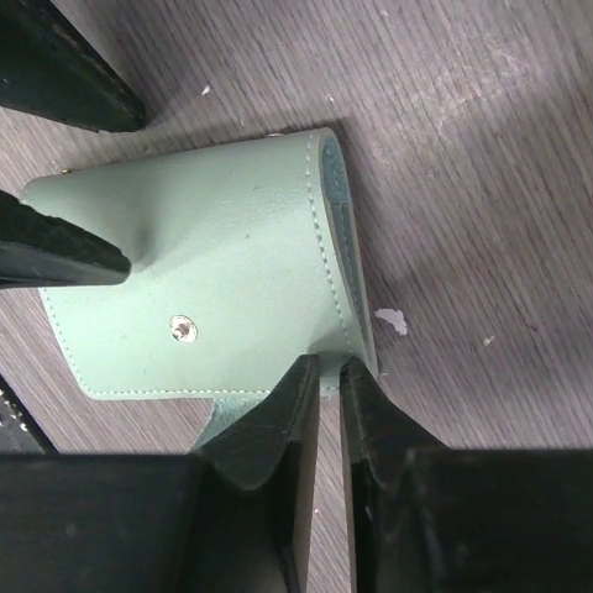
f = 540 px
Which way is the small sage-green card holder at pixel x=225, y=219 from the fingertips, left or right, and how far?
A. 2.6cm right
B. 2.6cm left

B

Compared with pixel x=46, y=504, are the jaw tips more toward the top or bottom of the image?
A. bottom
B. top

B

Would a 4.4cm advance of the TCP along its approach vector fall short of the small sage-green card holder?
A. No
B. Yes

A

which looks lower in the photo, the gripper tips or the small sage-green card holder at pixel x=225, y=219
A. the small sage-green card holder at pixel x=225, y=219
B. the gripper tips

B

